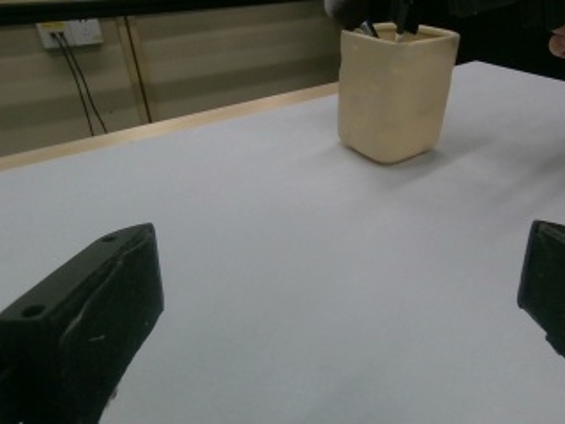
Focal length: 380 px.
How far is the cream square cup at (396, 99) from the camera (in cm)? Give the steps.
True size ~ 10.1 cm
Endpoints: (394, 162), (399, 43)
Size in the image = sqrt((399 - 394)**2 + (162 - 43)**2) = 119 px
Depth = focal length * true size / size in the image = 380 * 10.1 / 119 = 32.3 cm
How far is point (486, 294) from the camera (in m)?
0.227
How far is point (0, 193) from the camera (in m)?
0.322
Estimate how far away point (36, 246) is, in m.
0.265
